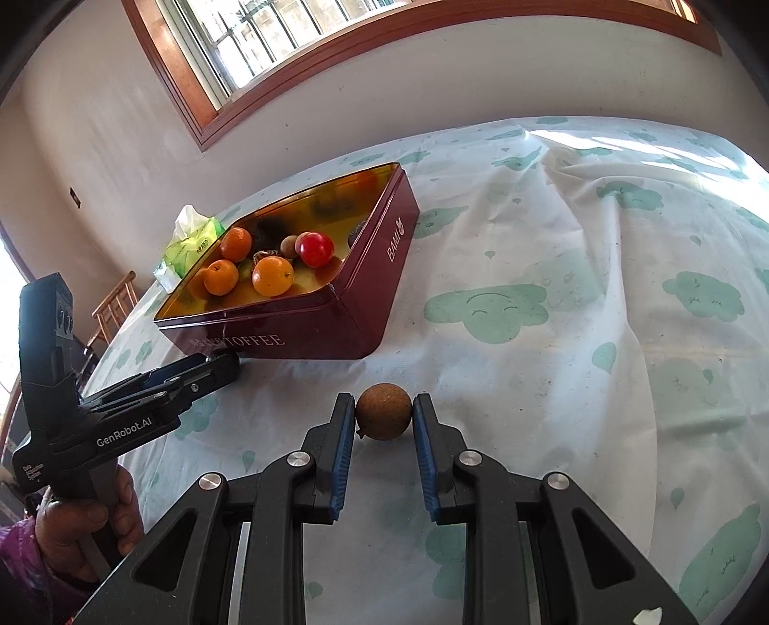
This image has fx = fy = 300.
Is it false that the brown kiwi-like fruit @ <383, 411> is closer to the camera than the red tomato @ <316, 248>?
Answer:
no
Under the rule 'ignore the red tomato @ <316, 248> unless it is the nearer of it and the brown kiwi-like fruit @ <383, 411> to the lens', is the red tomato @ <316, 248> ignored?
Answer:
yes
